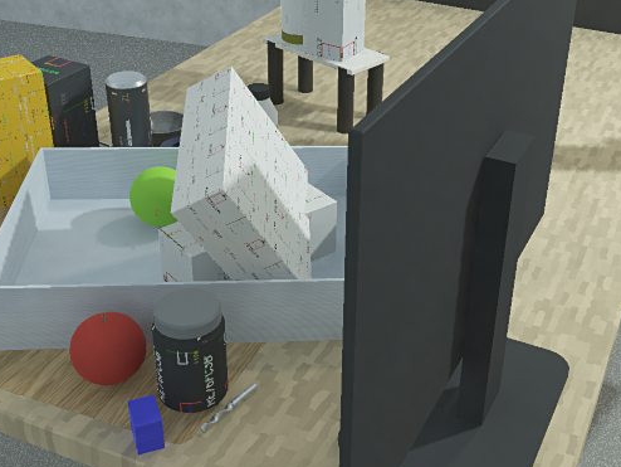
Question: From the camera's point of view, is the monitor located at (453, 259) or the block located at (146, 424) farther away?
[A] the block
[B] the monitor
Answer: [A] the block

Question: Of the spot at pixel (250, 244) and the spot at pixel (73, 68), which lies nearer to the camera?
[A] the spot at pixel (250, 244)
[B] the spot at pixel (73, 68)
Answer: [A] the spot at pixel (250, 244)

Question: Find the depth of the spot at pixel (425, 376).
[A] 27.4 inches
[B] 19.2 inches
Answer: [A] 27.4 inches

